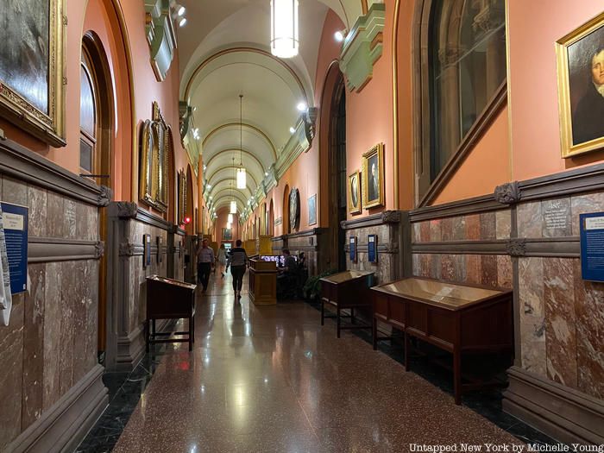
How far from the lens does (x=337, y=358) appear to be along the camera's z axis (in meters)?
4.95

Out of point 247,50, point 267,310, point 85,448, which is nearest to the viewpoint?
point 85,448

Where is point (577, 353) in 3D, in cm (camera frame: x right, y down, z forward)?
(185, 85, 278)

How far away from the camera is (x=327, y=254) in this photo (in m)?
10.1

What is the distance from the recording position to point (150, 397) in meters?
3.68

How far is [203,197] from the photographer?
71.6 ft

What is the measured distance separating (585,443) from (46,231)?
3.62m

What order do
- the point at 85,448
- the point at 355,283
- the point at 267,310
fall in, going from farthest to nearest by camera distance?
the point at 267,310 > the point at 355,283 > the point at 85,448

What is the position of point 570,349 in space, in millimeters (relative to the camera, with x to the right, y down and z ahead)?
(1842, 840, 2842)

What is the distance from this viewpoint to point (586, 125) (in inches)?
107

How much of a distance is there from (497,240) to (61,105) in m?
3.69

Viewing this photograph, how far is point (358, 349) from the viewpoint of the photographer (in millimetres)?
5363

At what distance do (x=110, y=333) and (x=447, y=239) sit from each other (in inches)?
154

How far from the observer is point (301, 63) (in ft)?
35.3

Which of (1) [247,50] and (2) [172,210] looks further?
(1) [247,50]

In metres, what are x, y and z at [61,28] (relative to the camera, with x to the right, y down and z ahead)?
(-1.55, -1.27, 2.67)

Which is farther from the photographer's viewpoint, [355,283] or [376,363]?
[355,283]

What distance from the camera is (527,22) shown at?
3.24 meters

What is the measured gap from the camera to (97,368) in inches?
137

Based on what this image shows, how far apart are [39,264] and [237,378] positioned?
92.5 inches

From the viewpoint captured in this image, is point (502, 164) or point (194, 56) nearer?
point (502, 164)

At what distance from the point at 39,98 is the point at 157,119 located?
4.26m

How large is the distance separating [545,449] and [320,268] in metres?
7.41
